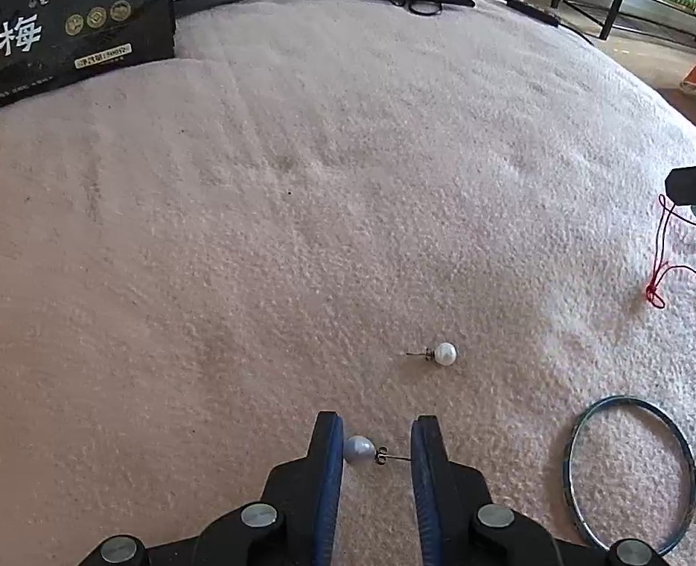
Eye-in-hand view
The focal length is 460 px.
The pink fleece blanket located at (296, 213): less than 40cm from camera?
Yes

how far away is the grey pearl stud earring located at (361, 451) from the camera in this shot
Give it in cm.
14.5cm

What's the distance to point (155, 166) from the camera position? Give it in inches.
8.9in

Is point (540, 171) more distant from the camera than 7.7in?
Yes

